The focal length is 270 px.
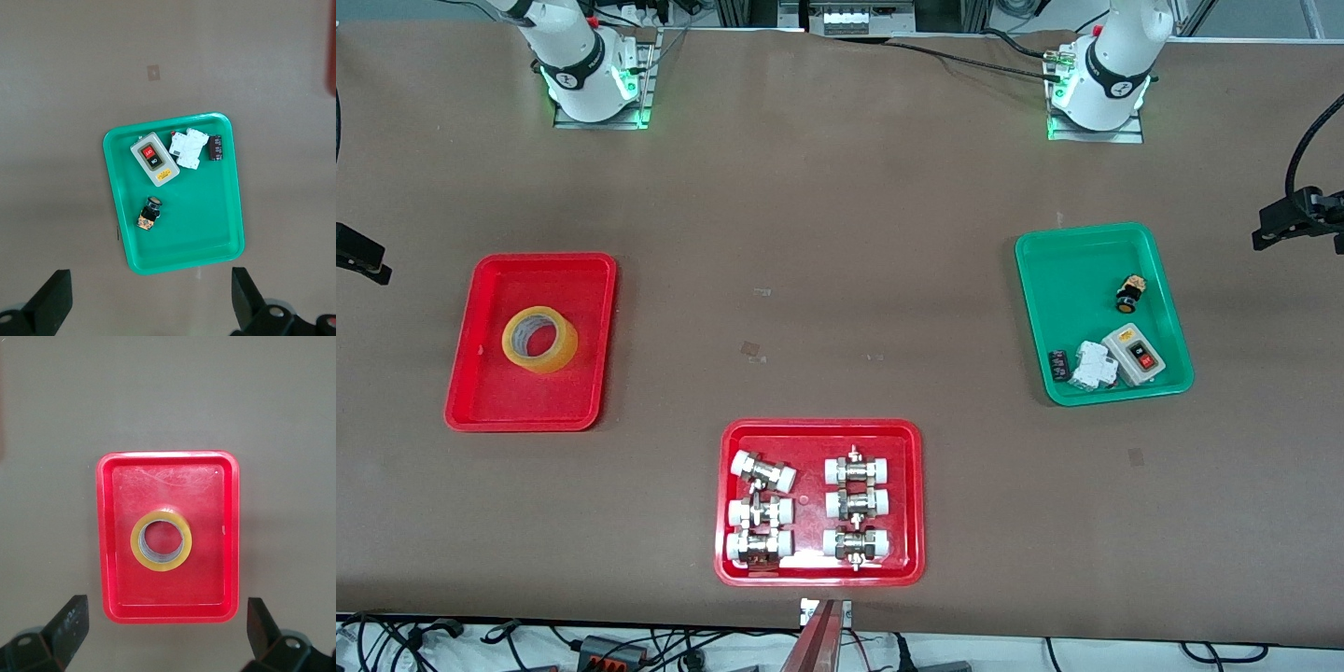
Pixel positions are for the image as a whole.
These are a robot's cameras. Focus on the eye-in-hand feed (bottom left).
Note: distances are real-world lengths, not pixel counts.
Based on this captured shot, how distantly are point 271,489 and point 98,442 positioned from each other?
347 millimetres

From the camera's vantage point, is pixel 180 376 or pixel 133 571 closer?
pixel 180 376

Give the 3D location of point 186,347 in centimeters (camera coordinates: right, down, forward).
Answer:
(3.5, -29.4, 50.2)

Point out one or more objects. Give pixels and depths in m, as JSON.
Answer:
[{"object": "tray", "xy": [207, 581], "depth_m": 0.544}, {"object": "tape", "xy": [161, 565], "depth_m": 0.498}]

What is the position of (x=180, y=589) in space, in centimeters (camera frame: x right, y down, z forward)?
(2.7, 17.5, 55.0)

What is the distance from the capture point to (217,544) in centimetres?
53.6

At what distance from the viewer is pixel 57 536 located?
1.842ft

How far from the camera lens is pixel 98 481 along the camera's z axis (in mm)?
515

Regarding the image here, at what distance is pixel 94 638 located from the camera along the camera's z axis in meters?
0.577

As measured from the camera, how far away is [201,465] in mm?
522

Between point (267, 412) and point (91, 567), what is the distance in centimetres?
46.2

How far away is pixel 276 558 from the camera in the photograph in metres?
0.530

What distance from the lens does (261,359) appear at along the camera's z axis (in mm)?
493

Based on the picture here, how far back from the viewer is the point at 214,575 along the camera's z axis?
0.542 metres

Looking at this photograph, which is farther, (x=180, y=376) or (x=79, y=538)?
(x=79, y=538)

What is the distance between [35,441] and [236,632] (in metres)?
0.556

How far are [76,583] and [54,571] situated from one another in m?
0.052
